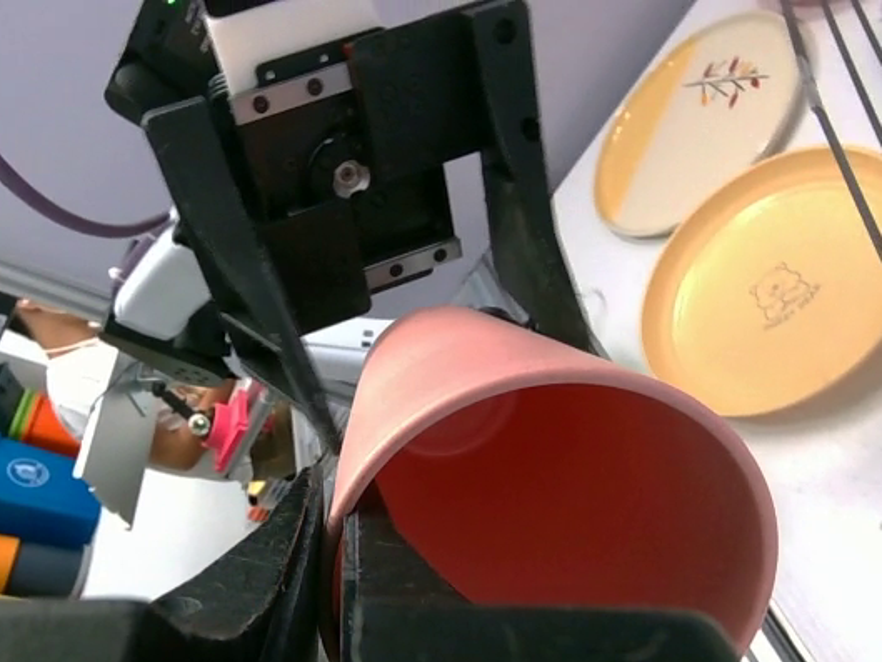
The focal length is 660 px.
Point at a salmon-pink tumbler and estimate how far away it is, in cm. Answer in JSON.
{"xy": [551, 476], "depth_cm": 18.4}
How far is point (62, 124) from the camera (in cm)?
67.4
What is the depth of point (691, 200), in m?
0.562
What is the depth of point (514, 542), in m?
0.177
